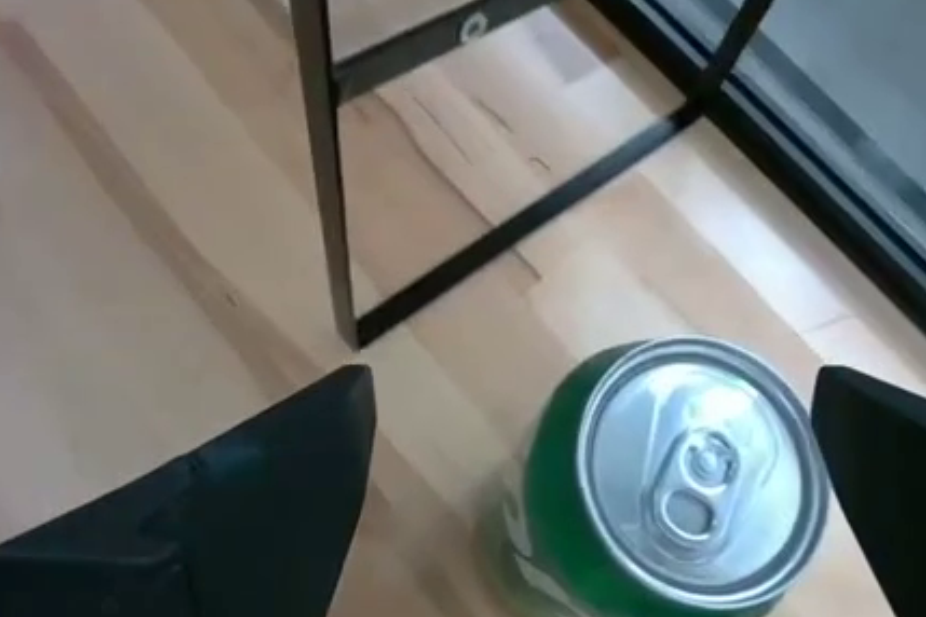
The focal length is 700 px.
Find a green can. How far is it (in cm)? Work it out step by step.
Position in the image: (652, 525)
Endpoints: (535, 429), (798, 574)
Size in pixels = √((798 - 535)² + (574 - 429)²) = 300 px
Physical size ≈ 5.8 cm
Depth = focal length · physical size / size in pixels = 700 · 5.8 / 300 = 13.5 cm
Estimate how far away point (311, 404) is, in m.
0.087
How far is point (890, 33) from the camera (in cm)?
172.7
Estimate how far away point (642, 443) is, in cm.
13.8
